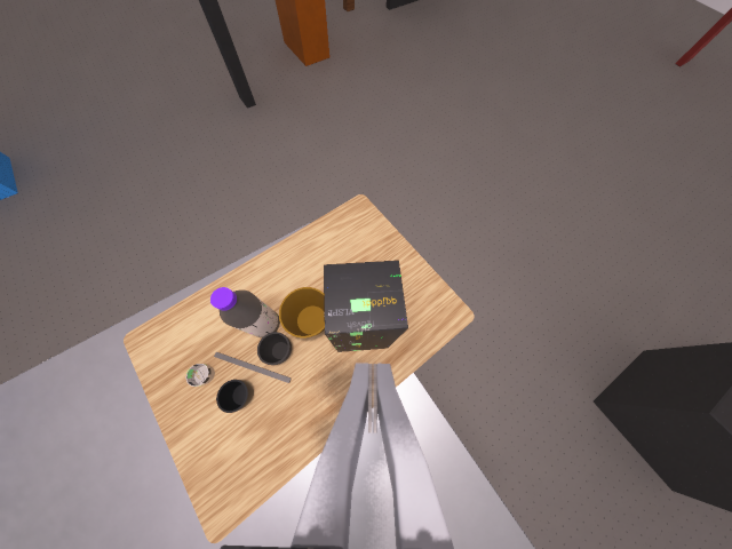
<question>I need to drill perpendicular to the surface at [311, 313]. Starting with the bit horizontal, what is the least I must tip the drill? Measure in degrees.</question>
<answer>89</answer>
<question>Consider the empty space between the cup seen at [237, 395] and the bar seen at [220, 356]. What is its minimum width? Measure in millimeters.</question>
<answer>21</answer>
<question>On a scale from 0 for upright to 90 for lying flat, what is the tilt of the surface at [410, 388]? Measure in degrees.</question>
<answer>90</answer>
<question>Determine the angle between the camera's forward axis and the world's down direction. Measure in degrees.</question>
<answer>22</answer>
